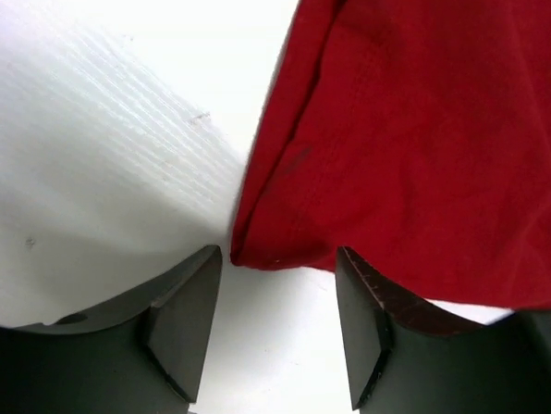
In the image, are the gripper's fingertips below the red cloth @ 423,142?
yes
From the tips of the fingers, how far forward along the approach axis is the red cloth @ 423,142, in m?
0.050 m
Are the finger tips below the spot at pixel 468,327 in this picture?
no
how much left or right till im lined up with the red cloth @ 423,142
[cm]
6.7 cm right
